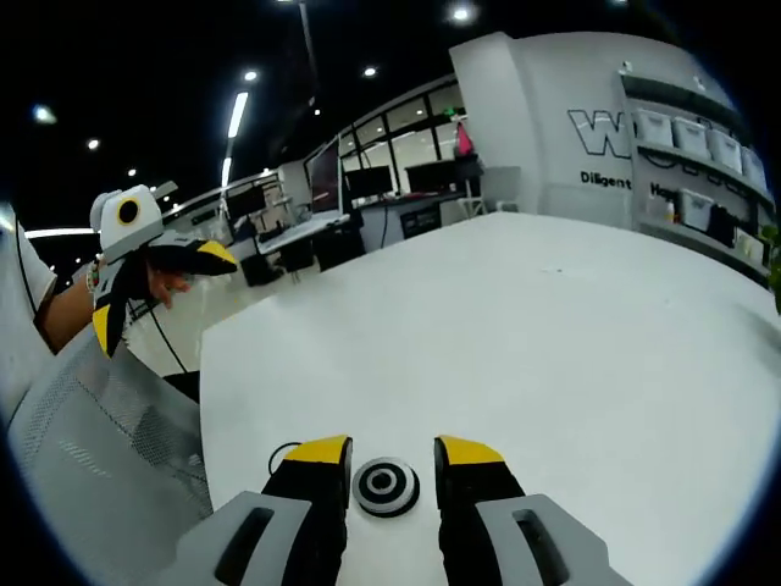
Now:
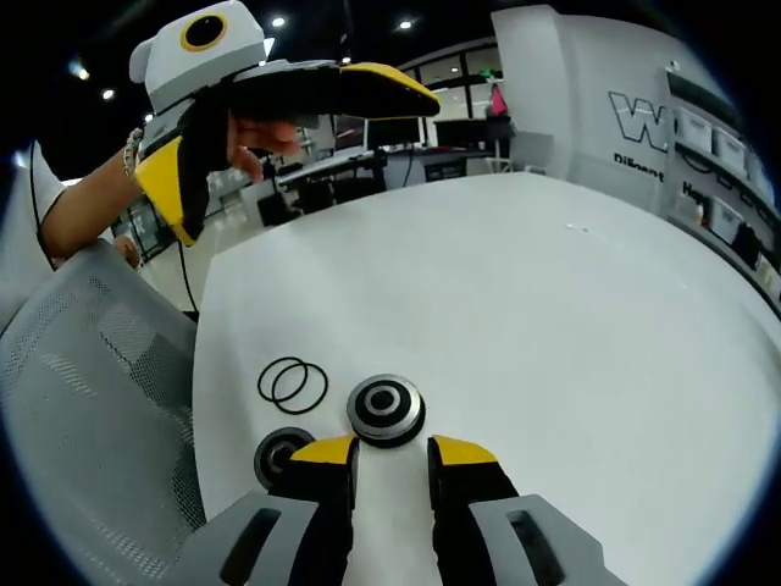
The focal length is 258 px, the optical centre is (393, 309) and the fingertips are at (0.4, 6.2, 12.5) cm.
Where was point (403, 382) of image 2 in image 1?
[398, 463]
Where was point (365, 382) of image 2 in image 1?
[366, 465]
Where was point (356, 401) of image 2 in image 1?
[360, 482]
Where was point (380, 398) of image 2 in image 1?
[379, 480]
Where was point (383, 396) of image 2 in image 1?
[382, 478]
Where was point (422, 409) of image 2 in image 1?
[417, 484]
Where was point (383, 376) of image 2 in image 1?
[381, 459]
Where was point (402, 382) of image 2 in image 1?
[397, 463]
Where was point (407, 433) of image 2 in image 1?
[404, 506]
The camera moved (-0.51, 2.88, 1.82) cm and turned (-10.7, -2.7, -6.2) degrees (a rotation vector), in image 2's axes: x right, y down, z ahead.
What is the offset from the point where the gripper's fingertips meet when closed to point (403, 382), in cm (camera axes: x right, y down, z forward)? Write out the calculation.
Match in image 1: (398, 463)
Lens distortion: too large to triangulate
Depth by eye ≈ 14.5 cm
Right of the camera ≈ 0.5 cm
Down from the camera ≈ 4.3 cm
Offset = (right, down, depth) − fingertips = (0.5, 4.3, 14.5) − (0.4, 6.2, 12.5) = (0.1, -1.9, 2.0) cm
Between the fingers? no
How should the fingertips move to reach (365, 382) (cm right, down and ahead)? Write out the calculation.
Match in image 1: (366, 465)
Lens distortion: too large to triangulate
Depth by eye ≈ 14.8 cm
Right of the camera ≈ -1.7 cm
Down from the camera ≈ 4.4 cm
Offset = (right, down, depth) − fingertips = (-1.7, 4.4, 14.8) − (0.4, 6.2, 12.5) = (-2.1, -1.8, 2.3) cm
Between the fingers? no
